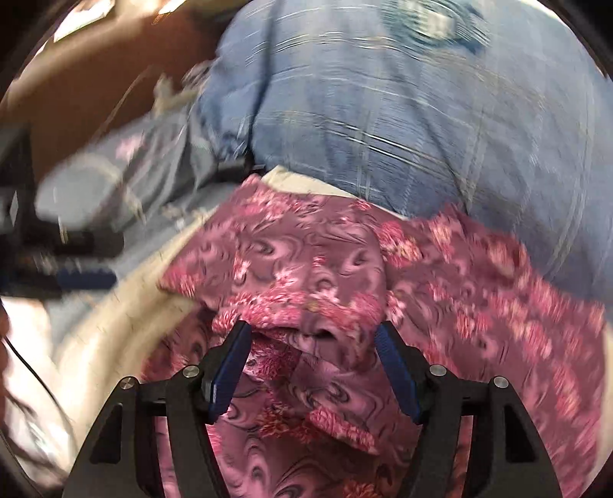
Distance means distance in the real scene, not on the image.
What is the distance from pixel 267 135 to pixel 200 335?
13.16 inches

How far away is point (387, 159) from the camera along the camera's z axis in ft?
0.865

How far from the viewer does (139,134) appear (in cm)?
34.8

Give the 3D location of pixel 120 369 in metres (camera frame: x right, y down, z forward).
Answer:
(-0.172, 0.098, 0.146)

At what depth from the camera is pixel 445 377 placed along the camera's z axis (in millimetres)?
66

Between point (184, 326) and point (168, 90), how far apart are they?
586mm

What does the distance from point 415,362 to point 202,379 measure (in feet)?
0.253

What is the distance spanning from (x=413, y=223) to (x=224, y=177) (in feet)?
1.046

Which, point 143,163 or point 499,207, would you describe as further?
point 143,163

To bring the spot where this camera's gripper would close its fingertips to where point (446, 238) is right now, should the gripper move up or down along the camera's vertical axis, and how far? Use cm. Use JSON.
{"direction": "up", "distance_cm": 6.3}

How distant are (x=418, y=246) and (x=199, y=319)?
0.213 meters

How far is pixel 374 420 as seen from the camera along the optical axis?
0.114 m

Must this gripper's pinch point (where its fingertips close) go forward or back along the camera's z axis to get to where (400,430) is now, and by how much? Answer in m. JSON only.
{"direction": "back", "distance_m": 0.022}

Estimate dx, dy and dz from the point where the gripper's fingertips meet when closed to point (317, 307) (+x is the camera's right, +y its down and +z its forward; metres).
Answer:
(0.003, -0.011, 0.004)

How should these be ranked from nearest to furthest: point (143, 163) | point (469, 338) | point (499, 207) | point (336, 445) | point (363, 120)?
point (336, 445) < point (469, 338) < point (499, 207) < point (363, 120) < point (143, 163)

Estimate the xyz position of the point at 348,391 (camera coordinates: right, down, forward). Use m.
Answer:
(0.023, 0.078, 0.126)

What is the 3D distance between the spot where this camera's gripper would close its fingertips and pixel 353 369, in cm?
3.9

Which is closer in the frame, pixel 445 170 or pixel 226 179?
pixel 445 170

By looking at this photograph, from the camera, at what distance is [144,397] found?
56 millimetres

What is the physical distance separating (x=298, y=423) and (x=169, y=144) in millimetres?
476

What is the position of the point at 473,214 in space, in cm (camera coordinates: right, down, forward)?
(19.1, -5.5, 22.3)

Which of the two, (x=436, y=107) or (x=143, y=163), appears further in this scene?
(x=143, y=163)

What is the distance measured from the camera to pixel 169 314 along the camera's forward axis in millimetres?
185

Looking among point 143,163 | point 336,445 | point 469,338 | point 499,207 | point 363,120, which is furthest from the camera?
point 143,163

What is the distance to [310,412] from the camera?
0.121 m

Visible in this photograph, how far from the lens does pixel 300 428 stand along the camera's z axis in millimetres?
115

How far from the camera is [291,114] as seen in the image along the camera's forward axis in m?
0.317
